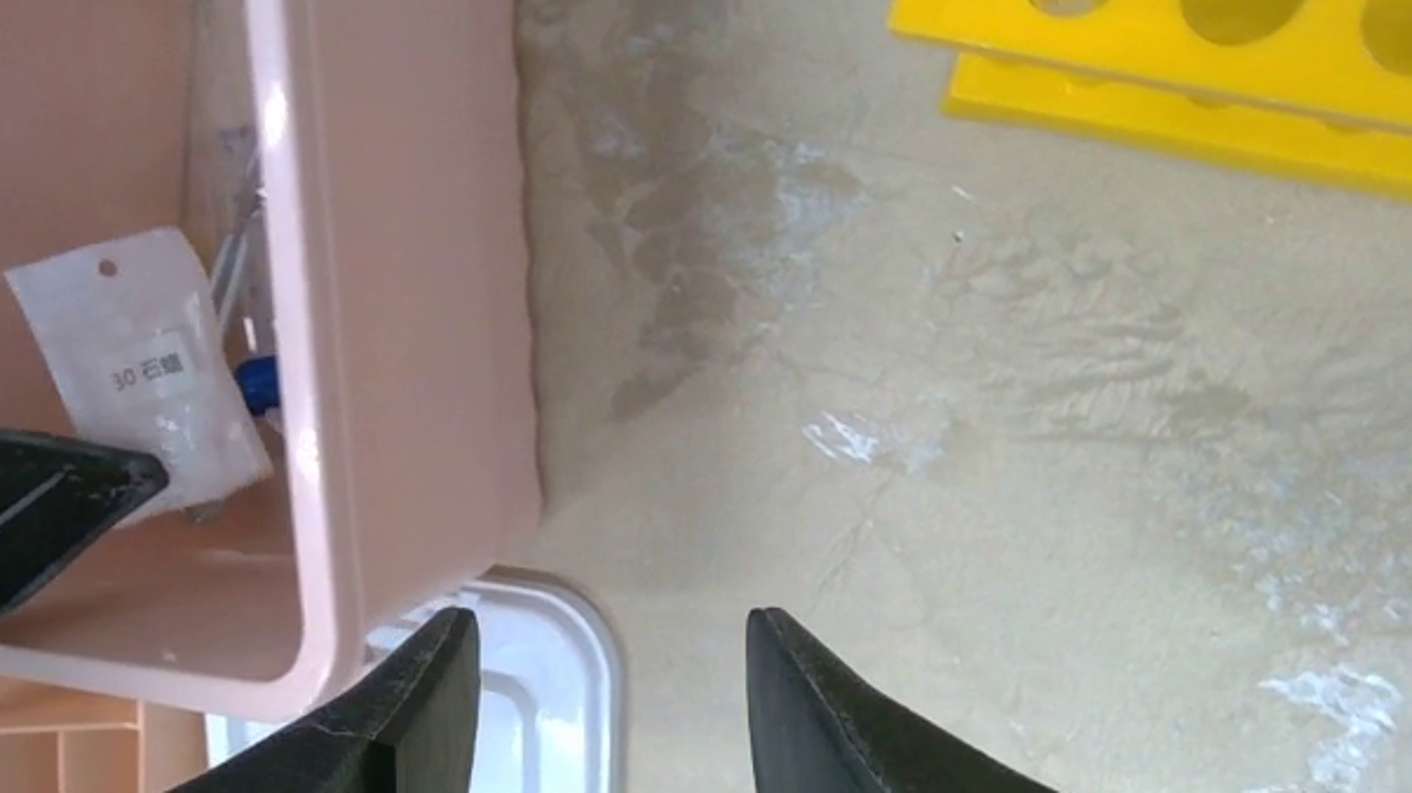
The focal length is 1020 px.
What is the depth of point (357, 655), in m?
0.265
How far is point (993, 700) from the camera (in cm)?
32.9
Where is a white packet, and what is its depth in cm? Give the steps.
Pixel: (116, 296)
Opposite edges: (92, 247), (209, 501)
Size in the image = sqrt((209 - 92)^2 + (501 - 247)^2) = 280 px
Actual size: about 9.2 cm
Depth = focal length * actual size / size in the image = 1020 * 9.2 / 280 = 33.5 cm
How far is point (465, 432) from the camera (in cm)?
32.8
